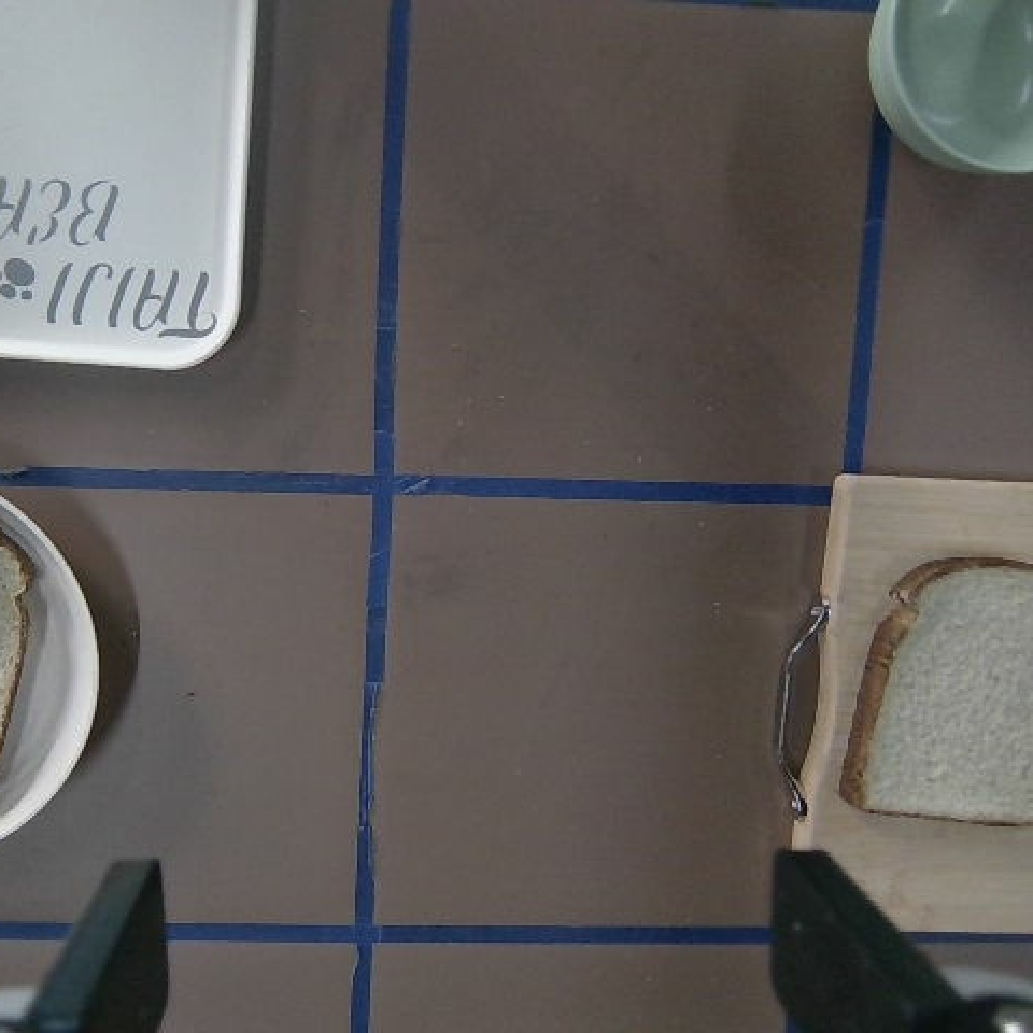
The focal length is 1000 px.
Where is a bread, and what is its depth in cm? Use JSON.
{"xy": [965, 704], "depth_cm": 49.7}
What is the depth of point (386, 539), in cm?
49.8
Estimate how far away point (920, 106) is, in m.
0.463
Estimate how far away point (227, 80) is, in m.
0.465
